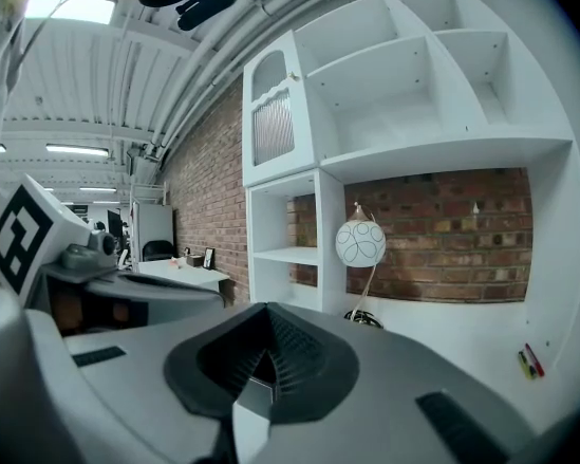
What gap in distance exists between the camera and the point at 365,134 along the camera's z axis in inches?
20.73

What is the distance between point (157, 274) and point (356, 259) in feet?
4.804

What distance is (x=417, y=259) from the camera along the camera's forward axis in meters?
0.512

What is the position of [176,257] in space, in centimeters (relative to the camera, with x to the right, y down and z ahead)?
(-168.6, 40.0, 203.7)

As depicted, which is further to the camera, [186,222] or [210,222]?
[186,222]

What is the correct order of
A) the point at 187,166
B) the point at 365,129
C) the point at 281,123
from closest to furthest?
the point at 281,123, the point at 365,129, the point at 187,166

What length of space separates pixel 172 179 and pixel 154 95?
1311mm

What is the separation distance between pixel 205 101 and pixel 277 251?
1.882m

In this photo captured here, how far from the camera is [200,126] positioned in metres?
1.502

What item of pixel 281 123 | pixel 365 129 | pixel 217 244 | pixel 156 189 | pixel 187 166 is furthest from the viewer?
pixel 156 189

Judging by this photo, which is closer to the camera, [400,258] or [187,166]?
[400,258]

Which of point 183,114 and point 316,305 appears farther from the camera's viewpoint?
point 183,114

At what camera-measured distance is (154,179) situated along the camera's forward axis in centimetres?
315.5

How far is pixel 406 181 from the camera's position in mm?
518

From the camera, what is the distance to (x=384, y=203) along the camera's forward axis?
0.574 metres

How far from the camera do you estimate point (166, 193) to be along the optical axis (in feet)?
7.808

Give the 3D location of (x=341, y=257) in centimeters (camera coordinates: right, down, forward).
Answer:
(13.7, 6.7, 41.5)

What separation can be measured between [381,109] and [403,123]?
98 mm

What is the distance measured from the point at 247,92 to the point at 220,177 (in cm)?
82.6

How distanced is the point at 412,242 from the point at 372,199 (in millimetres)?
222

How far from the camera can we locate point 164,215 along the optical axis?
1.850 m

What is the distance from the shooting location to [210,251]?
4.332 ft

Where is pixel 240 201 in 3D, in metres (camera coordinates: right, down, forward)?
(-0.349, -0.217, 1.076)
